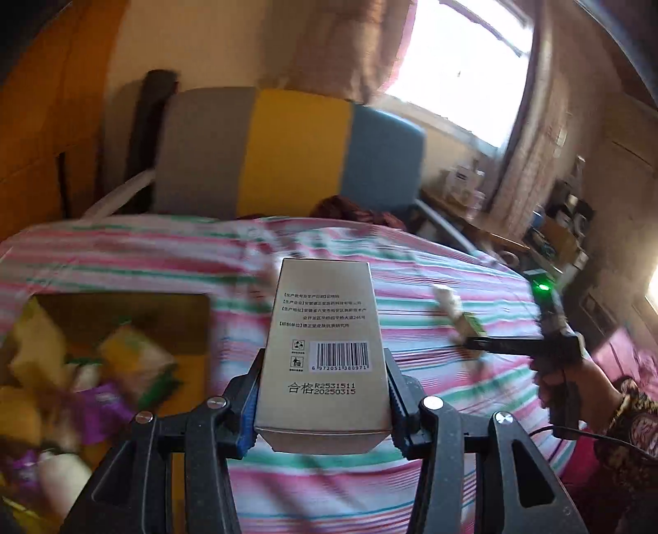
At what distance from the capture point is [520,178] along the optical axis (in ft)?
3.752

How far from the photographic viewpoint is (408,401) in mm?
76

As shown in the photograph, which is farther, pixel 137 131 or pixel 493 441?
pixel 137 131

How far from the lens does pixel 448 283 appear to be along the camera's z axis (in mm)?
488

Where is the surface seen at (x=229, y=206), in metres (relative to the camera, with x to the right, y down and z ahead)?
(-0.360, -0.312, 0.889)

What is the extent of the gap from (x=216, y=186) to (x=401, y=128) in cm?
80.2

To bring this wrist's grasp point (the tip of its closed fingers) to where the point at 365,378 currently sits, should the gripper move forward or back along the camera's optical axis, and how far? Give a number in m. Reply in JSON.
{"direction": "back", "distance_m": 0.039}

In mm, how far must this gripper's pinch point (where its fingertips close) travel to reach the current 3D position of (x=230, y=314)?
190

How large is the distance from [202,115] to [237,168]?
27.8 cm

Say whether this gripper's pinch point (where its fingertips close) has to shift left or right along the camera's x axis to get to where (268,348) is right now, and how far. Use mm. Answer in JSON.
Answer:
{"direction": "left", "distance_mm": 22}

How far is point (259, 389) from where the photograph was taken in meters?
0.087

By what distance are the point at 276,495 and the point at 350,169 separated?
1.001 metres

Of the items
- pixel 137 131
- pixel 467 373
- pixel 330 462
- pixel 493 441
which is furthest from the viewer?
pixel 137 131

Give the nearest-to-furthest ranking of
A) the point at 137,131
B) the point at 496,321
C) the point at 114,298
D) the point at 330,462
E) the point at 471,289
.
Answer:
the point at 330,462 → the point at 114,298 → the point at 496,321 → the point at 471,289 → the point at 137,131

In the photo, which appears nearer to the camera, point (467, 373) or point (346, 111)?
point (467, 373)

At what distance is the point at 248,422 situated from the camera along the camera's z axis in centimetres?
7.4

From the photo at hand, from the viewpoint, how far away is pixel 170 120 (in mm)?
691

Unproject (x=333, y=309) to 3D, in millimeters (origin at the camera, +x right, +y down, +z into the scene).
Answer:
(5, 10, 114)

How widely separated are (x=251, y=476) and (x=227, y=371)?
105 millimetres

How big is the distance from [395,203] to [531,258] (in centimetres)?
127.0

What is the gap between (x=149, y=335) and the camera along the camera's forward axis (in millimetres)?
231

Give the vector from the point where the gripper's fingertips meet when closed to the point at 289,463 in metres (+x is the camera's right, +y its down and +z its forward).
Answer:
(-0.028, 0.109, 0.039)

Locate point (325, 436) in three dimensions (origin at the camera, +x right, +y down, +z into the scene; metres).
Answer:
(0.001, 0.052, 0.078)

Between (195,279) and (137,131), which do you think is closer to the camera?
(195,279)

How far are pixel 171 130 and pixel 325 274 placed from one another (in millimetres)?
1022

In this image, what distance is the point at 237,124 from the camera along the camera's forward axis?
75.9 cm

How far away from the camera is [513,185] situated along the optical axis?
1.204 metres
